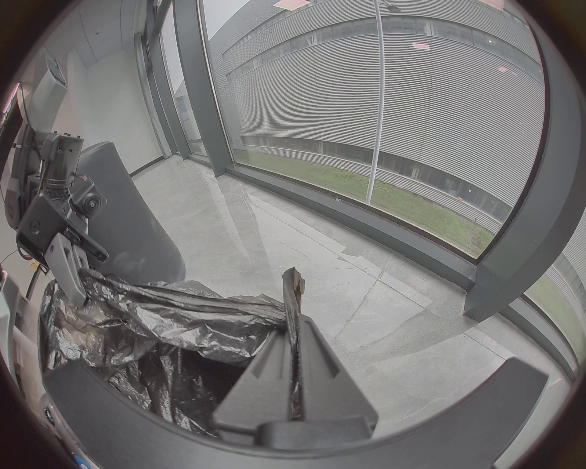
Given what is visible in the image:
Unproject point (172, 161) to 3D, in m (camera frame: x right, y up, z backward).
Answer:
(-1.908, 1.166, -1.986)

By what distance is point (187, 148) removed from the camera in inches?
70.43

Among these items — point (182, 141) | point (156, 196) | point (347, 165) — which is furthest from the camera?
point (182, 141)

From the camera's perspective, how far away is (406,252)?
0.397 meters

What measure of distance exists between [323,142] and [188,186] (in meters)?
1.023

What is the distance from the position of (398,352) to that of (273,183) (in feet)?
2.507

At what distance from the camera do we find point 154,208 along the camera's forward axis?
87.3cm

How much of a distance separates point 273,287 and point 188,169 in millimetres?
1660

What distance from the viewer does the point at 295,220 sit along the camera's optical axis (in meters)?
0.585

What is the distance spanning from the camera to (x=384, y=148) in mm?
385

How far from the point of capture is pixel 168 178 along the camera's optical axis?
1.316 m

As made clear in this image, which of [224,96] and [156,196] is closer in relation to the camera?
[224,96]

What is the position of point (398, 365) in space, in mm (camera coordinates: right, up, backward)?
(211, -260, -222)

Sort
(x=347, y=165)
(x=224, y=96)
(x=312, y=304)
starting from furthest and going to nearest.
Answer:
1. (x=224, y=96)
2. (x=347, y=165)
3. (x=312, y=304)

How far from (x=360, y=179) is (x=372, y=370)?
54.6 centimetres

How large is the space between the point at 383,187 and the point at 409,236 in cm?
17.8

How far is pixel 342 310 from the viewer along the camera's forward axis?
1.085ft

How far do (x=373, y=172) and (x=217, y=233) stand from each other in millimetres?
608

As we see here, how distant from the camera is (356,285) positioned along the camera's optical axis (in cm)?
37.2

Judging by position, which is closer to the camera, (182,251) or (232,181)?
(182,251)

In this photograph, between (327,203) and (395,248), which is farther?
(327,203)

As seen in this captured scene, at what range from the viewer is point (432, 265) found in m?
0.344

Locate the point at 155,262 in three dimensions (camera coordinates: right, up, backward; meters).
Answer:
(-0.356, -0.070, -0.326)
